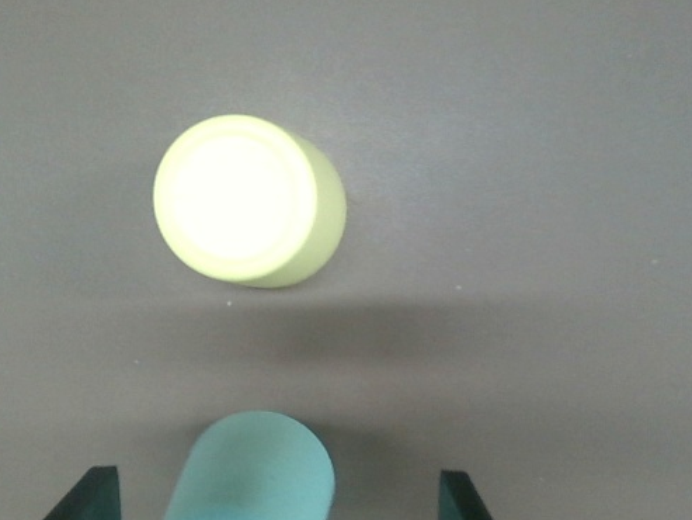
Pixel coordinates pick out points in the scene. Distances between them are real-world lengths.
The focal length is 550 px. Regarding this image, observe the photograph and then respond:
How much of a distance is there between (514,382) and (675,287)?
8.9 centimetres

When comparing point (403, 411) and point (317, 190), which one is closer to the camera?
point (317, 190)

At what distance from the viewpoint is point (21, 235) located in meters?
0.26

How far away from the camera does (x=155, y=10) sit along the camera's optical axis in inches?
10.23

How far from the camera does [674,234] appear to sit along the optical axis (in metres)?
0.27

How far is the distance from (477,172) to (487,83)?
0.04 metres

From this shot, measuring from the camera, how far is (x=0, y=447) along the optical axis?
0.877 ft

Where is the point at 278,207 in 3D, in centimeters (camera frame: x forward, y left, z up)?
(18.3, 2.3, 1.8)

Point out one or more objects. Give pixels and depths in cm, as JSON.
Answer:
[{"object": "yellow cup", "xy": [247, 203], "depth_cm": 18.3}, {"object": "green cup", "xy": [246, 516], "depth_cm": 18.3}]

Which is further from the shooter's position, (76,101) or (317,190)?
(76,101)

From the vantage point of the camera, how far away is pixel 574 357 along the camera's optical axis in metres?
0.27

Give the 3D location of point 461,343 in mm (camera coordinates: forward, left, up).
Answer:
(267, -56, -41)

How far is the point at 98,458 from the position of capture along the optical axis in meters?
0.27

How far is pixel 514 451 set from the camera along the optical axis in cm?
26.9

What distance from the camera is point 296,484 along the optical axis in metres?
0.22

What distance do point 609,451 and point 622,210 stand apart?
0.12 m
